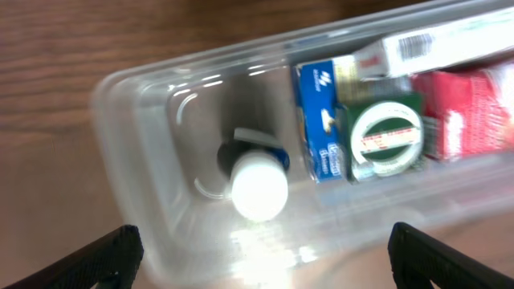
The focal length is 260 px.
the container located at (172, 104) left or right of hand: left
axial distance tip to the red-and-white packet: 110 mm
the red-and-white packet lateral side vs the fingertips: right
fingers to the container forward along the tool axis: 157 mm
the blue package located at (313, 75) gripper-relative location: right: 44 mm, up: 31 mm and forward: 142 mm
